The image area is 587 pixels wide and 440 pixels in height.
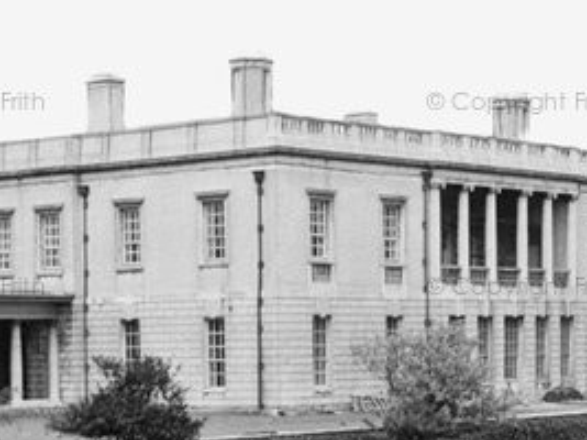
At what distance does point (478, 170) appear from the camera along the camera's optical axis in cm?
6970

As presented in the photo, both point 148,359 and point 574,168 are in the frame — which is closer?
point 148,359

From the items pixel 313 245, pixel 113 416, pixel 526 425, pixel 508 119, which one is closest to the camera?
pixel 113 416

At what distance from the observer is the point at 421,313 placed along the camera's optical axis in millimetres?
66797

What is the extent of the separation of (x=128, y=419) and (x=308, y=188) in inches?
817

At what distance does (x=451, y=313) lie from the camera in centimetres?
6824

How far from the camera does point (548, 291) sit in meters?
73.1

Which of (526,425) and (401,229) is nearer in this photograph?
(526,425)

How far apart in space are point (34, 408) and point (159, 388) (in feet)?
64.3

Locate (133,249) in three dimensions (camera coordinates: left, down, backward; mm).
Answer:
(4916, 908, -66146)

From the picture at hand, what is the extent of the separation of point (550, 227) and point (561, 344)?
4.02m

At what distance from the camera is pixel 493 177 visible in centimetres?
7064

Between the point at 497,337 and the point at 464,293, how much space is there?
236cm

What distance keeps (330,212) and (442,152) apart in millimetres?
5863

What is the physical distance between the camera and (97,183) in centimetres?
6651

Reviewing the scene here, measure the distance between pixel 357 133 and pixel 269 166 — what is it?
3.86 m

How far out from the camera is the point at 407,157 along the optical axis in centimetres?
6669

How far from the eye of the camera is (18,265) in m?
68.5

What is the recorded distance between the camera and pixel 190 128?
2525 inches

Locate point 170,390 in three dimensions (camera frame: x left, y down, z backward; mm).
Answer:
(2597, 3593, -45483)

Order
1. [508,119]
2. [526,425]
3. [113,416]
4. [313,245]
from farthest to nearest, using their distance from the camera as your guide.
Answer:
[508,119], [313,245], [526,425], [113,416]

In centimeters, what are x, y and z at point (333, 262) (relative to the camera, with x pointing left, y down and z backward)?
(-117, 127, -6397)

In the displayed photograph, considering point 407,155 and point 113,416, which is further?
point 407,155
